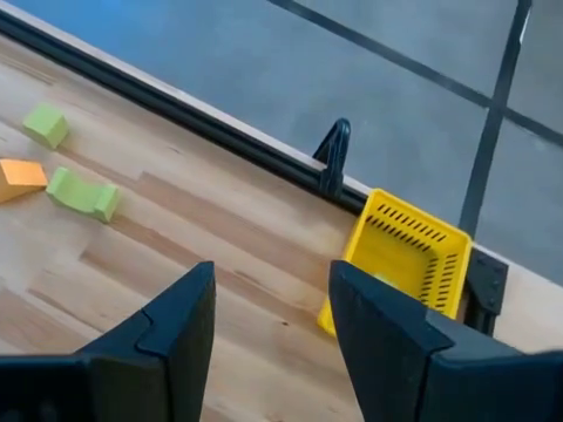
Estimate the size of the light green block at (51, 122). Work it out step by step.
Physical span ≈ 3.9 cm
Endpoints: (34, 139), (61, 113)
Apparent span = √((61 - 34)² + (139 - 113)²) = 37 px
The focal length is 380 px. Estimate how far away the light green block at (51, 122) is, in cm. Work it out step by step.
Distance from the camera = focal length × physical span / apparent span = 380 × 3.9 / 37 = 40.1 cm
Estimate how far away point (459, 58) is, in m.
1.87
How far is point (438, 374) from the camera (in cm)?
5.7
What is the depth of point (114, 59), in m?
0.46
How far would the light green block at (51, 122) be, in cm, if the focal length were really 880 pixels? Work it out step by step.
Distance from the camera = focal length × physical span / apparent span = 880 × 3.9 / 37 = 92.8 cm
